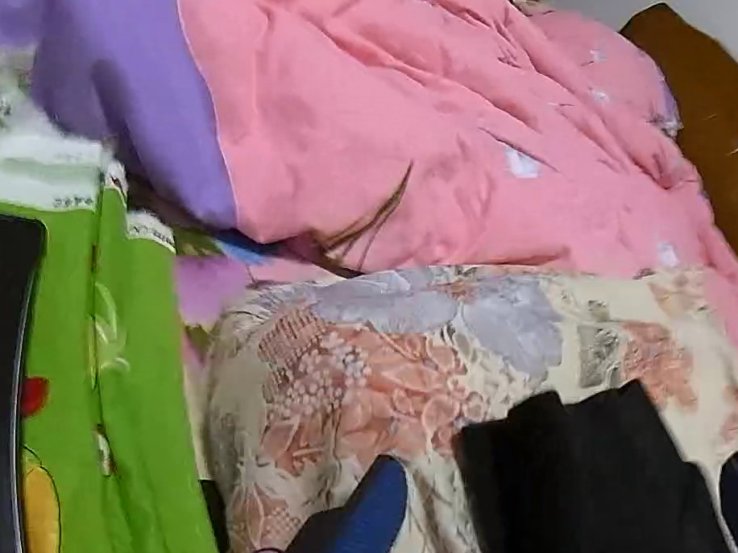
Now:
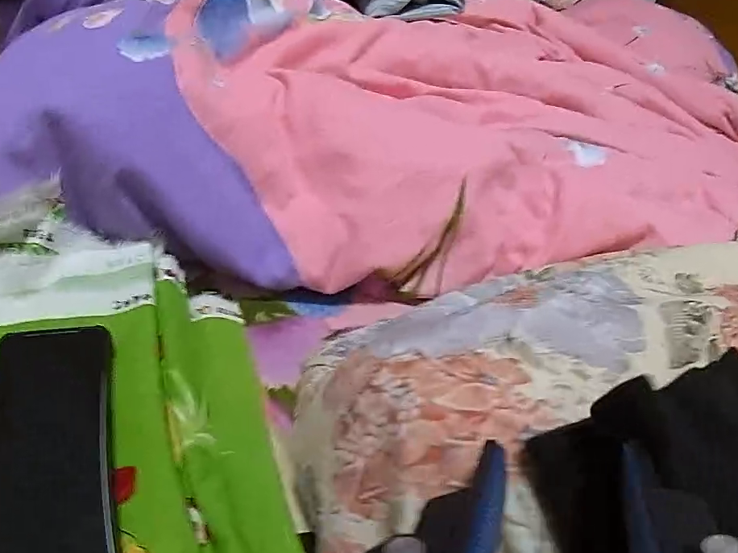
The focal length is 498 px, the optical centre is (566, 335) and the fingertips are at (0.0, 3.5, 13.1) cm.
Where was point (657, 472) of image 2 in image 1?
[565, 479]
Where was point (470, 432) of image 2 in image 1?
[413, 410]
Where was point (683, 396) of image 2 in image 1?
[596, 414]
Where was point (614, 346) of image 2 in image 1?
[536, 356]
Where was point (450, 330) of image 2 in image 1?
[395, 308]
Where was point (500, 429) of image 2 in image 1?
[438, 412]
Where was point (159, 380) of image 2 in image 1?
[86, 292]
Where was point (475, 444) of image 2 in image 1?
[417, 422]
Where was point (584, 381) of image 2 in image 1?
[509, 383]
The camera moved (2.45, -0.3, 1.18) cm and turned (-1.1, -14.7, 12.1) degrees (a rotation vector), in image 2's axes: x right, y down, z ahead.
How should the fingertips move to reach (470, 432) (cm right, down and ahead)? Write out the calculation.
Same point in image 1: (413, 410)
Lens distortion: small
With the camera's turn undone = (413, 410) rotated by (1.1, 14.7, -12.1) degrees = (562, 413)
Shift in x = 562 - 470 = 92 px
Pixels from centre = 562 - 566 = -4 px
Depth = (focal length * move right - pixels from centre * move ahead) / shift = (498 * 2.45 - (-4) * 1.18) / 92 = (1220.1 - (-4.72)) / 92 = 1224.82 / 92 = 13.3 cm
Right of the camera = (x - centre x) * depth / focal length = (470 - 566) * 13.3 / 498 = -2.6 cm
Down from the camera = (y - centre y) * depth / focal length = (432 - 335) * 13.3 / 498 = 2.6 cm
Offset = (right, down, depth) - fingertips = (-2.6, 2.6, 13.3) - (0.0, 3.5, 13.1) = (-2.6, -0.9, 0.2) cm
Between the fingers? maybe
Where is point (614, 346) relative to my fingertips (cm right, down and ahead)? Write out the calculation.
Same point in image 1: (536, 356)
Lens distortion: small
With the camera's turn undone = (536, 356) rotated by (1.1, 14.7, -12.1) degrees = (668, 339)
Shift in x = 668 - 614 = 54 px
Pixels from centre = 668 - 566 = 102 px
Depth = (focal length * move right - pixels from centre * move ahead) / shift = (498 * 2.45 - 102 * 1.18) / 54 = (1220.1 - 120.36) / 54 = 1099.74 / 54 = 20.4 cm
Right of the camera = (x - centre x) * depth / focal length = (614 - 566) * 20.4 / 498 = 2.0 cm
Down from the camera = (y - centre y) * depth / focal length = (346 - 335) * 20.4 / 498 = 0.5 cm
Offset = (right, down, depth) - fingertips = (2.0, 0.5, 20.4) - (0.0, 3.5, 13.1) = (2.0, -3.0, 7.3) cm
Between the fingers? no
